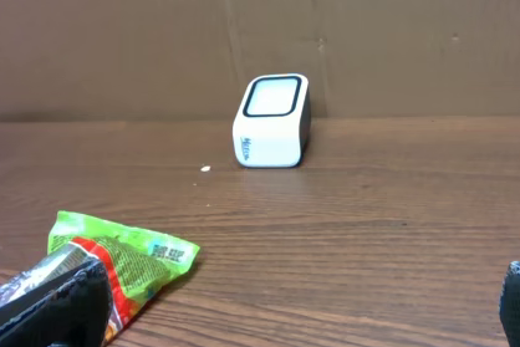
(1) How far apart are the jaw tips and the green packet at [146, 256] in cm? Spell it out.
Solution: thirty-one centimetres
